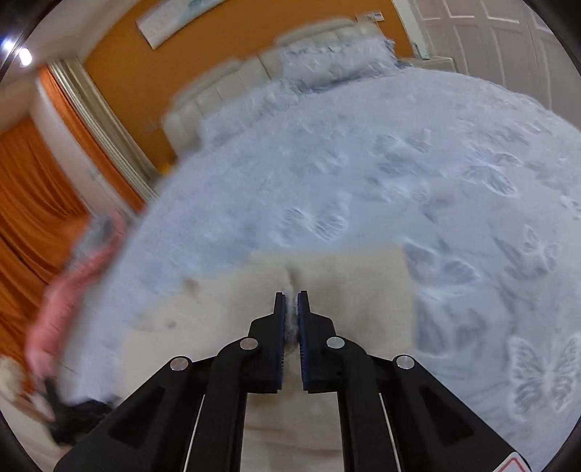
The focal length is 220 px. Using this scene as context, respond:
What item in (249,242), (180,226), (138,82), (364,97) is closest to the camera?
(249,242)

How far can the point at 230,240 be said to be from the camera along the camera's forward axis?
1.397ft

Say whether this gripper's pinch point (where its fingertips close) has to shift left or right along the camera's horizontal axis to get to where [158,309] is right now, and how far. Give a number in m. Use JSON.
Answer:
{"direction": "left", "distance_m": 0.262}

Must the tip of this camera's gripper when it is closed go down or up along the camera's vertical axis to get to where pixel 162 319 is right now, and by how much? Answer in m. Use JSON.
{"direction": "down", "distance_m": 0.101}

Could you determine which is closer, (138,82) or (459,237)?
(459,237)

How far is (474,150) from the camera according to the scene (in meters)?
0.29

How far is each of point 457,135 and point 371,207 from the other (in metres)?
0.28

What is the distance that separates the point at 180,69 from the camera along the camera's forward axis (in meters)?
1.28

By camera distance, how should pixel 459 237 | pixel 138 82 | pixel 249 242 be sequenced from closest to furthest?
pixel 459 237, pixel 249 242, pixel 138 82

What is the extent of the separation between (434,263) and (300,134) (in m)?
0.61

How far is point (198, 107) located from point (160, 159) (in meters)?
0.85

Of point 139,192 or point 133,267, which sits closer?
point 133,267

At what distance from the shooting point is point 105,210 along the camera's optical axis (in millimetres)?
1526

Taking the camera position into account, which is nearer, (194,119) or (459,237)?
(459,237)

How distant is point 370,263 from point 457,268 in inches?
4.03

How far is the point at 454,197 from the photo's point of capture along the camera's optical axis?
252 millimetres

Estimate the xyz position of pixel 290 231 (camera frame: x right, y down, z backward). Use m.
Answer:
(-0.003, -0.020, -0.363)

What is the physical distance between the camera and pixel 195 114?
1.37m

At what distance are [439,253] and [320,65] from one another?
4.311 feet

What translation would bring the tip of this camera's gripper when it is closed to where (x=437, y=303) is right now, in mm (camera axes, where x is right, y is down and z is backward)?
(143, 23, -55)

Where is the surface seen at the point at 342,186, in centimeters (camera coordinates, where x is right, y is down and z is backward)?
(8.8, -10.1, -38.2)

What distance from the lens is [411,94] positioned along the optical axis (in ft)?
1.89

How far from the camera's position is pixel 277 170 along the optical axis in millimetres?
543

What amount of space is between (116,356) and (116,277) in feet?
1.36

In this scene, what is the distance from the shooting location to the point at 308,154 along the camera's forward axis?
533 mm

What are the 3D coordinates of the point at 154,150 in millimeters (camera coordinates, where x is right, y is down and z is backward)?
(-1388, -940, -1818)

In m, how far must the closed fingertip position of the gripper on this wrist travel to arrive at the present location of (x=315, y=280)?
0.14
